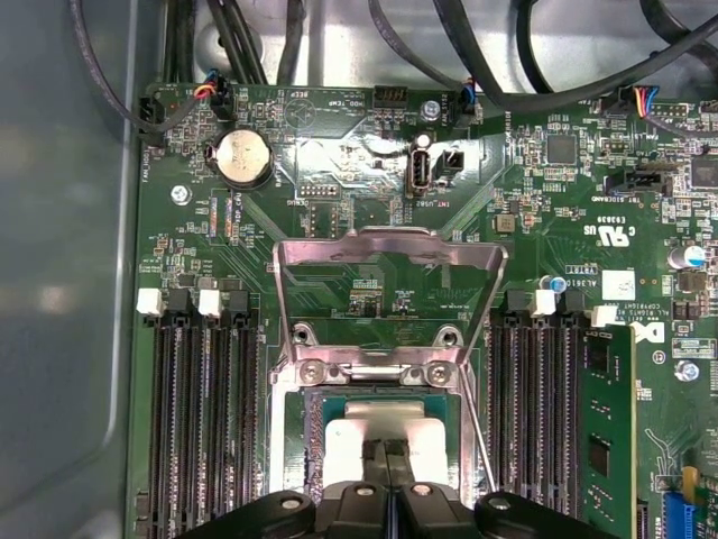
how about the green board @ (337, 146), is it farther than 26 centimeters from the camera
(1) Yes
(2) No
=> (2)
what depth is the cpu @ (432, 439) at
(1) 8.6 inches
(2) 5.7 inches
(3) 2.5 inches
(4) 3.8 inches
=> (2)
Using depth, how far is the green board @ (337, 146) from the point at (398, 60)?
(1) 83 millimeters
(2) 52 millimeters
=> (2)
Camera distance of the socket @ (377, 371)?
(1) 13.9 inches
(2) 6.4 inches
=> (2)
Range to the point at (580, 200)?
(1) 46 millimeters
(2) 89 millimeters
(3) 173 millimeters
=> (3)
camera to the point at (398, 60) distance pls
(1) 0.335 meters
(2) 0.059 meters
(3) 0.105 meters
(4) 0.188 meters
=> (4)
